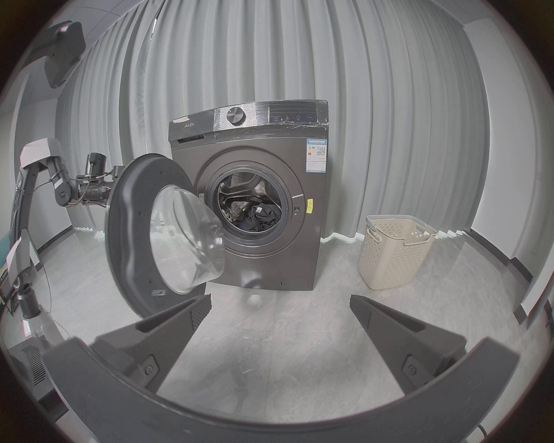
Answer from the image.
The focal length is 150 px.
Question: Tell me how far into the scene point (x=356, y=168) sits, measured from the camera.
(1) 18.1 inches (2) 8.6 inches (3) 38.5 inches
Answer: (3)

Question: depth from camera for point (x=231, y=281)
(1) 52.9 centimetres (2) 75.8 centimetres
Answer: (2)

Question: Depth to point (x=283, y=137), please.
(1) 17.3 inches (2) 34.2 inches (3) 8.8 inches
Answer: (1)

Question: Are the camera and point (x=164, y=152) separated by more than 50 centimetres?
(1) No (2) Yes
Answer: (2)

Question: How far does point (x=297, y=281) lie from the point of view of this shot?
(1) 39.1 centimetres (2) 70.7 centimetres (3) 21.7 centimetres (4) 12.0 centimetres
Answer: (2)

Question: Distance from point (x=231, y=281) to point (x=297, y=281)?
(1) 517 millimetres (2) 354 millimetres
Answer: (2)

